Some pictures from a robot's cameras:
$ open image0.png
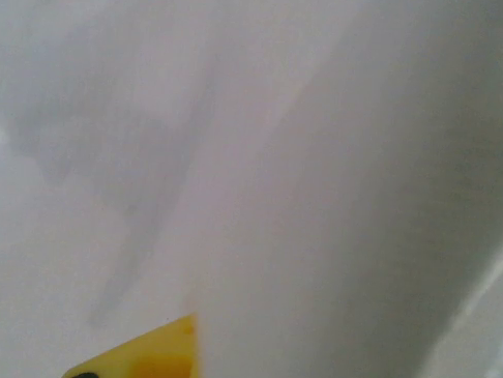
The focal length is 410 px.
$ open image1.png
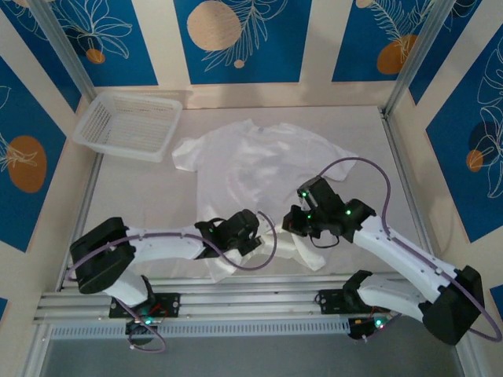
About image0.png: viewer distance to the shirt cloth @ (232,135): 15 centimeters
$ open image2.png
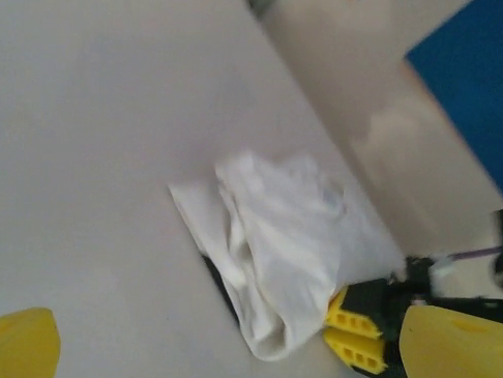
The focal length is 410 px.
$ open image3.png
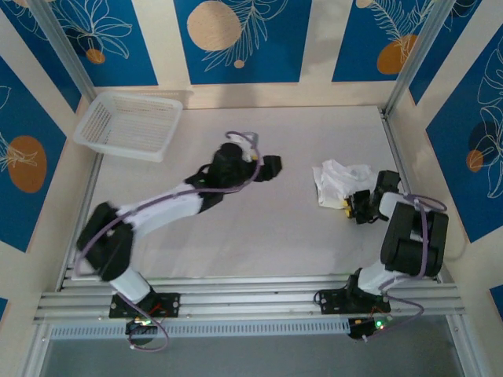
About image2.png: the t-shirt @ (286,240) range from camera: 37 centimeters
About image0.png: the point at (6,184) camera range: 16 centimeters
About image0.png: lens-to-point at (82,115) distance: 16 centimeters
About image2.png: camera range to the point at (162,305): 30 centimeters
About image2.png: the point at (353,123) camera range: 64 centimeters
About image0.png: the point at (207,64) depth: 16 centimeters
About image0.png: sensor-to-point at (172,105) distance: 16 centimeters
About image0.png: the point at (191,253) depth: 15 centimeters
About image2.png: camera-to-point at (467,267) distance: 57 centimeters
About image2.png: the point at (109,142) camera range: 35 centimeters
